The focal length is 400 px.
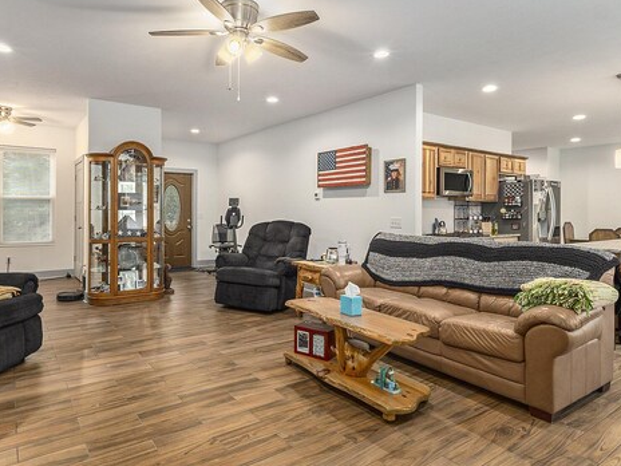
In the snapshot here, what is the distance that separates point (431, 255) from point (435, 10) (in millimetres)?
2164

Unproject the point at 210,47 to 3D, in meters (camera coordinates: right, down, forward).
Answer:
(-0.92, -1.70, 3.54)

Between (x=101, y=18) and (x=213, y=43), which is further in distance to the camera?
(x=213, y=43)

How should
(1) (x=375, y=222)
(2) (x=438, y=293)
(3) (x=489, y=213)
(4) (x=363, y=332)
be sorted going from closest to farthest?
(4) (x=363, y=332) < (2) (x=438, y=293) < (1) (x=375, y=222) < (3) (x=489, y=213)

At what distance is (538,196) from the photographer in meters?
6.88

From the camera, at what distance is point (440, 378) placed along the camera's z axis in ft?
10.7

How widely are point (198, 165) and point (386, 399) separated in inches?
274

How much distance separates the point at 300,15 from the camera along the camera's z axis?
2.54 m

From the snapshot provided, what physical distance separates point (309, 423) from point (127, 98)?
466cm

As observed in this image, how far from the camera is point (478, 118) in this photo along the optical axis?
257 inches

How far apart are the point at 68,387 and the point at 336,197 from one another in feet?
13.4

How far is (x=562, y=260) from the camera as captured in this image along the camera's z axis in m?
3.32

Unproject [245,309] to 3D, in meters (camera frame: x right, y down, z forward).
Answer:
(-0.86, 0.99, 5.18)

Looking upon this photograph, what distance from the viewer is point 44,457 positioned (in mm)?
2000

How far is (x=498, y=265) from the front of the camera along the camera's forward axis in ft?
11.8

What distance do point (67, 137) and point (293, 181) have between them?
417 centimetres

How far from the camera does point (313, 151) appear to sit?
6224 mm

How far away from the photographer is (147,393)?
9.03 ft

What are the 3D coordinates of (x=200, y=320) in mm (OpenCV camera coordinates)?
(-1285, 1007, 4571)

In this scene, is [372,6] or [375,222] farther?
[375,222]

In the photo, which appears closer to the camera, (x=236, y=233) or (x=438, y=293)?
(x=438, y=293)

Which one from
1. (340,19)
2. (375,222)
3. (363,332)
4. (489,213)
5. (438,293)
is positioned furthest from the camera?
(489,213)

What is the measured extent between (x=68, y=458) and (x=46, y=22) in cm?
312
